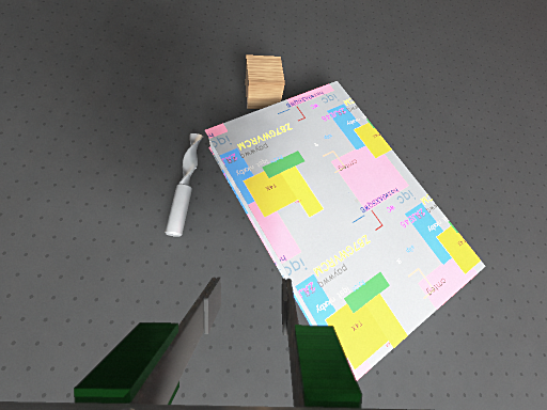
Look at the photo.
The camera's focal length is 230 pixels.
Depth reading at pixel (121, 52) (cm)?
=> roughly 24.2 centimeters
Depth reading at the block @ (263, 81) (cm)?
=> roughly 21.1 centimeters
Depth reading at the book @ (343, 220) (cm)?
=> roughly 18.4 centimeters
